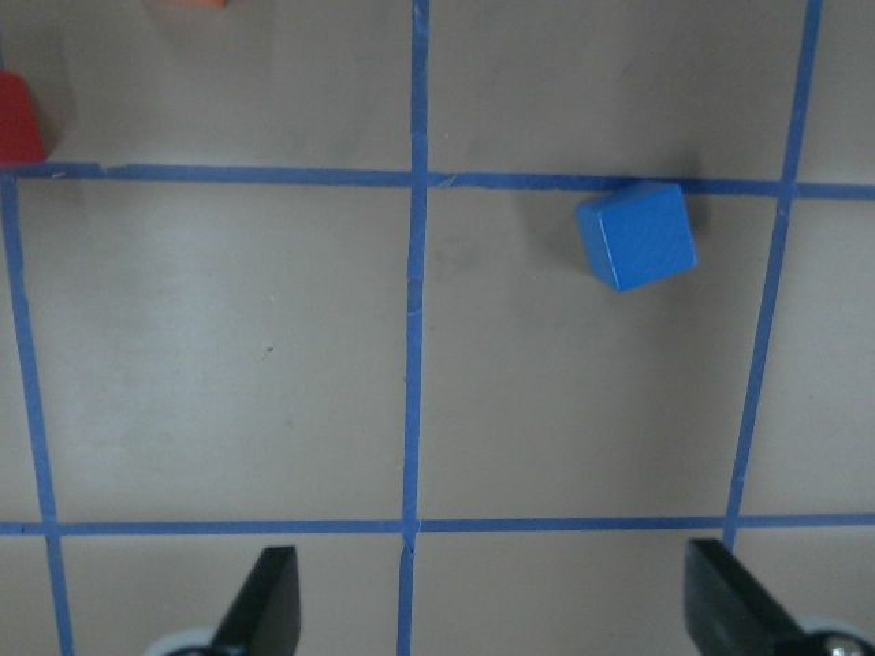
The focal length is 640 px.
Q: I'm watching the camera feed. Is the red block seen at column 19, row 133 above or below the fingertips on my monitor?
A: Above
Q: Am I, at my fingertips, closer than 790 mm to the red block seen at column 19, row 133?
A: Yes
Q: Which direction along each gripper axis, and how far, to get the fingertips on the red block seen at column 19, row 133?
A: 246 mm to the left, then 144 mm up, then 207 mm forward
